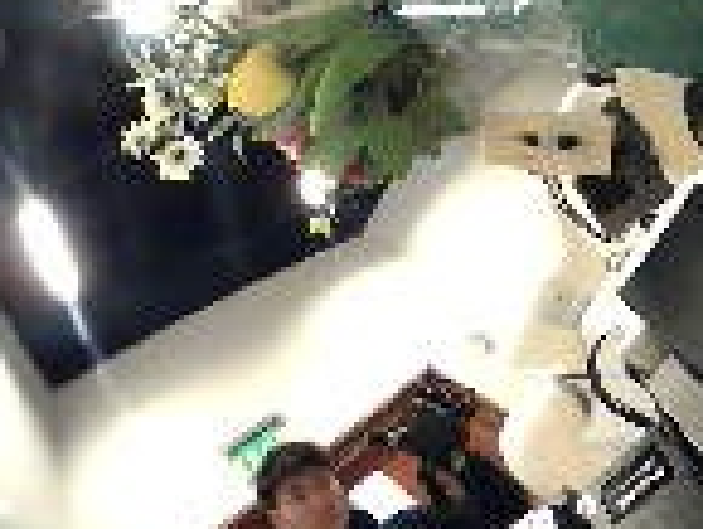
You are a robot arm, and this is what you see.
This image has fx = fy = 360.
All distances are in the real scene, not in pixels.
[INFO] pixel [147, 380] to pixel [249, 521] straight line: 1.06 metres
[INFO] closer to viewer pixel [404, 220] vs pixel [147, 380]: pixel [147, 380]
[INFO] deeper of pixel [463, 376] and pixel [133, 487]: pixel [463, 376]
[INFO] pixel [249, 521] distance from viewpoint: 1.40 metres
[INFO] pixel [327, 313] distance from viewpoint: 2.46 metres
